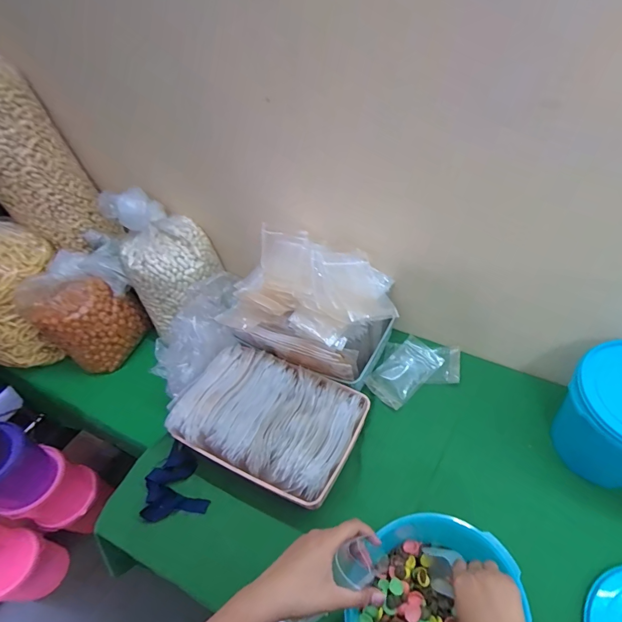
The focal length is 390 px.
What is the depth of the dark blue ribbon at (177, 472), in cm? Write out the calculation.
Endpoints: (174, 441), (174, 513)
True size ~ 13.7 cm
Size in the image = 513 - 441 = 72 px
Depth = focal length * true size / size in the image = 390 * 13.7 / 72 = 74.2 cm
